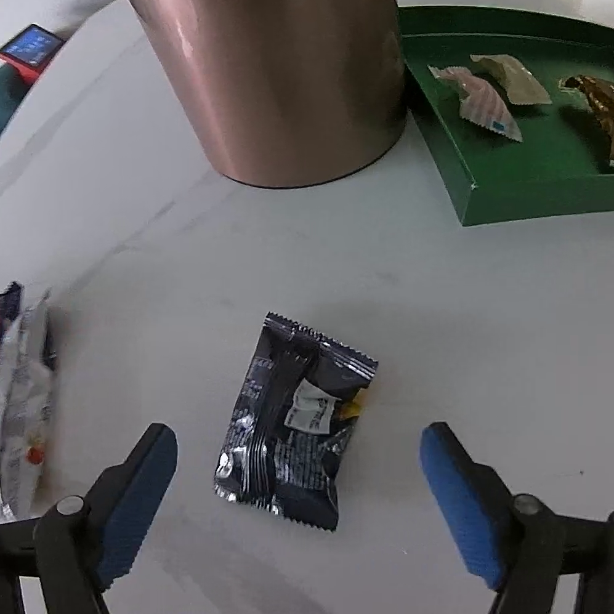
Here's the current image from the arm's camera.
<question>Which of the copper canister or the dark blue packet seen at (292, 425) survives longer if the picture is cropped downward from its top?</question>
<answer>The dark blue packet.</answer>
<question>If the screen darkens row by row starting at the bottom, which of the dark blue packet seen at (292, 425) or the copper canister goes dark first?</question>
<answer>The dark blue packet.</answer>
